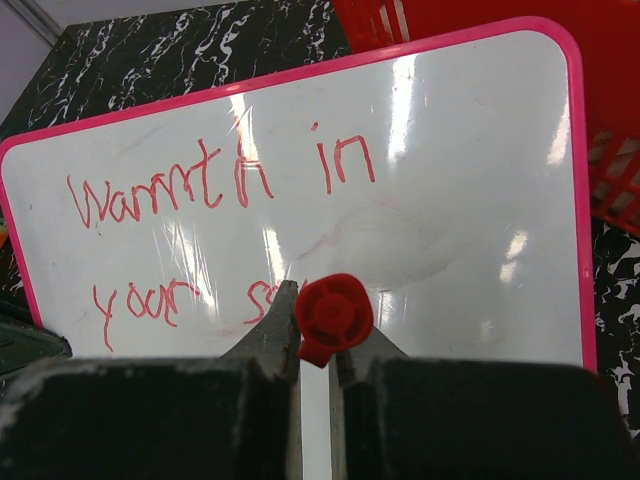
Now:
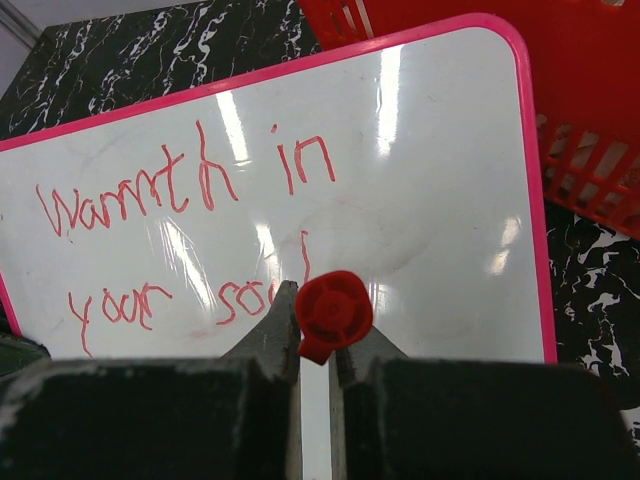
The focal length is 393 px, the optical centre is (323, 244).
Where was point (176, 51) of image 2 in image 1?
[198, 52]
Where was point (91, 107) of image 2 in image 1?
[111, 104]
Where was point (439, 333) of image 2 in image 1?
[475, 339]
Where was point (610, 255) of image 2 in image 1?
out of view
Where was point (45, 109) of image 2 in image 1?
[65, 106]
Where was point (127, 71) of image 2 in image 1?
[148, 70]
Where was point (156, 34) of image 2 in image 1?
[178, 35]
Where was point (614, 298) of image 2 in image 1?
out of view
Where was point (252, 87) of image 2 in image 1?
[294, 84]
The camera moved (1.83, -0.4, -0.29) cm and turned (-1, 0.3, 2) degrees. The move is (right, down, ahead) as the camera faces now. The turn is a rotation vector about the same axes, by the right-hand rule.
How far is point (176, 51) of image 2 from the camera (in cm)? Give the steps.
Match in image 1: (198, 52)
Lens distortion: small
Corrected for the turn = (198, 52) rotated by (1, -0.3, -2) degrees = (188, 48)
Shift in x = 188 - 176 = 12 px
Pixels from centre = 188 - 323 = -135 px
Depth = (focal length * move right - pixels from centre * move ahead) / shift = (393 * 1.83 - (-135) * (-0.29)) / 12 = (719.19 - 39.15) / 12 = 680.04 / 12 = 56.7 cm
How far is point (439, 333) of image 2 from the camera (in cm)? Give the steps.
Match in image 1: (475, 339)
Lens distortion: small
Corrected for the turn = (475, 339) rotated by (1, -0.3, -2) degrees = (475, 326)
Shift in x = 475 - 439 = 36 px
Pixels from centre = 475 - 323 = 152 px
Depth = (focal length * move right - pixels from centre * move ahead) / shift = (393 * 1.83 - 152 * (-0.29)) / 36 = (719.19 - (-44.08)) / 36 = 763.27 / 36 = 21.2 cm
